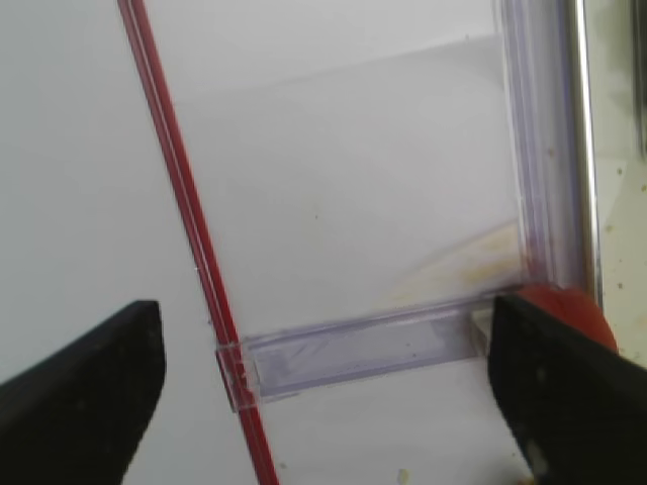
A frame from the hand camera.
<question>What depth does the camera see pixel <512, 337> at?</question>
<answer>0.11 meters.</answer>
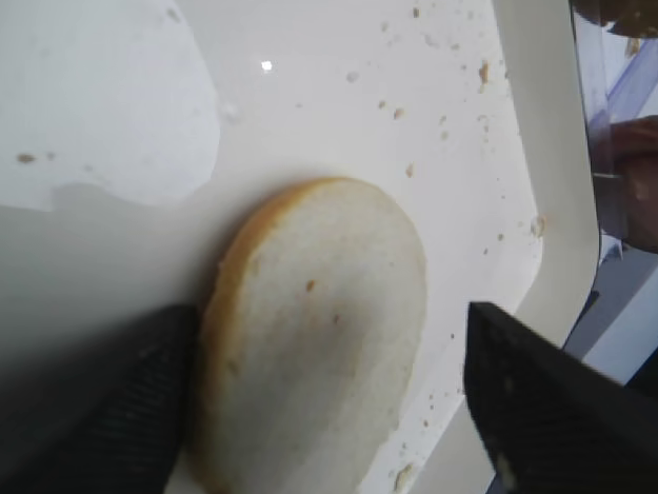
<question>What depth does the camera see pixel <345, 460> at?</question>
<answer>0.15 meters.</answer>
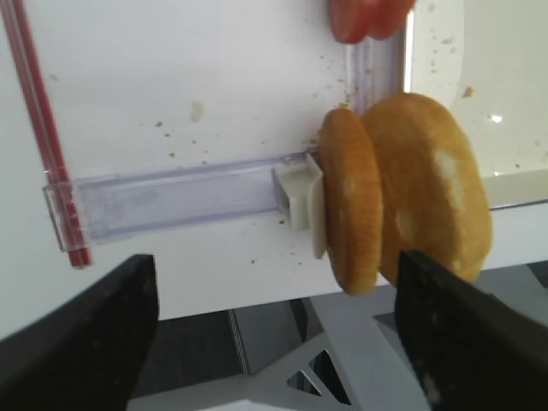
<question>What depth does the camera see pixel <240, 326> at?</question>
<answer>0.71 meters.</answer>
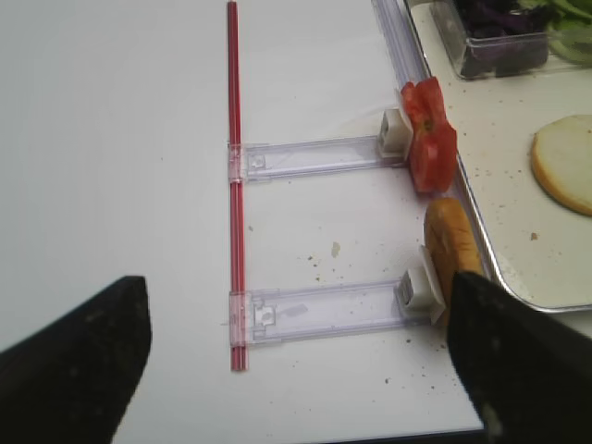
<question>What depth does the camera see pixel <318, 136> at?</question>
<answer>0.41 meters.</answer>
